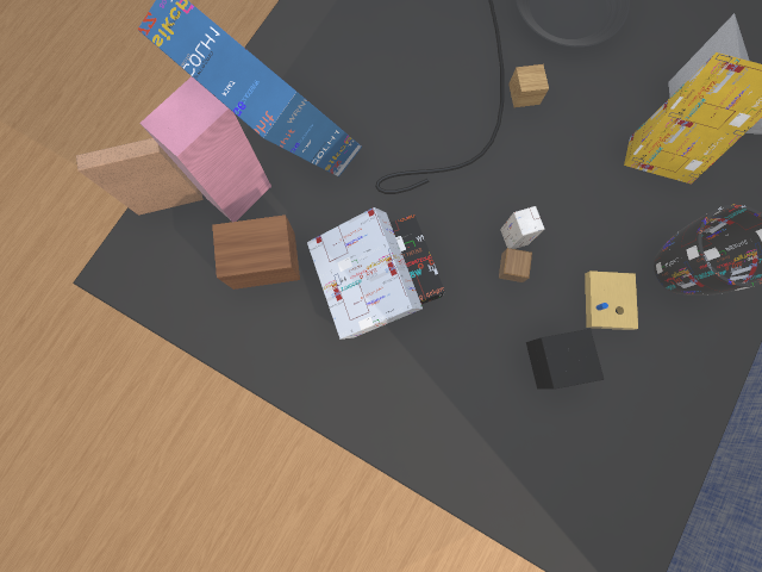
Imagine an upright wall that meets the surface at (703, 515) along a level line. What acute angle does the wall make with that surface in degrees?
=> 0
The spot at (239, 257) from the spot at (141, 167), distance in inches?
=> 5.0
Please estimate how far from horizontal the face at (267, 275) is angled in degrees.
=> 89
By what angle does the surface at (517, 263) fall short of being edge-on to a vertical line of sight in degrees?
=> 90
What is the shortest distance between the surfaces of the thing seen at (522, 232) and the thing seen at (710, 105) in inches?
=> 5.9
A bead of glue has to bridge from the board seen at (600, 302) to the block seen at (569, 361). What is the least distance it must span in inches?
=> 0.8
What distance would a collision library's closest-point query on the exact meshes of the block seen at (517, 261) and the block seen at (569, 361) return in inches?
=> 2.6
